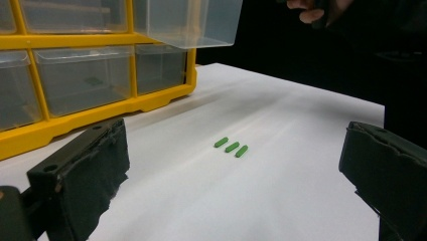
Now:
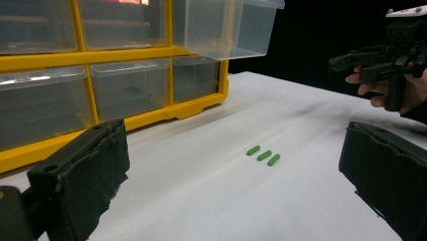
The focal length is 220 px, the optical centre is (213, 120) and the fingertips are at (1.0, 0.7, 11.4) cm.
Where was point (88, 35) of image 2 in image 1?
[29, 16]
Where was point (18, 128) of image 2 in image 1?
out of view
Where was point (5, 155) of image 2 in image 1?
out of view
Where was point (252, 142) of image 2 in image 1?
[220, 134]
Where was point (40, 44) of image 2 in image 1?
out of view
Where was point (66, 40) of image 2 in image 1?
[3, 21]
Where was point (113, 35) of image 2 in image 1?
[63, 18]
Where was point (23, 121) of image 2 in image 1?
out of view
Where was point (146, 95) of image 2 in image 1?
[107, 87]
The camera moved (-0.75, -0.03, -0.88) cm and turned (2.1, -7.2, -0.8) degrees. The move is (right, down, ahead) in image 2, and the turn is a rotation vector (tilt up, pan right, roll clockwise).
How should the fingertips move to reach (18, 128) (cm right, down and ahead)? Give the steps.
In image 1: out of view, so can't triangulate
Estimated depth ≈ 23.1 cm
Right of the camera ≈ -20.8 cm
Down from the camera ≈ 0.8 cm
From the fingertips = (right, down, depth) − fingertips = (-20.8, 0.8, 23.1) − (1.0, 0.7, 11.4) = (-21.8, 0.1, 11.7) cm
Between the fingers? no
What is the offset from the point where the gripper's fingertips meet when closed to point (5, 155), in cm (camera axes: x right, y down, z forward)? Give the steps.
In image 1: out of view, so can't triangulate
Estimated depth ≈ 22.3 cm
Right of the camera ≈ -21.3 cm
Down from the camera ≈ 3.5 cm
From the fingertips = (right, down, depth) − fingertips = (-21.3, 3.5, 22.3) − (1.0, 0.7, 11.4) = (-22.3, 2.8, 10.9) cm
Between the fingers? no
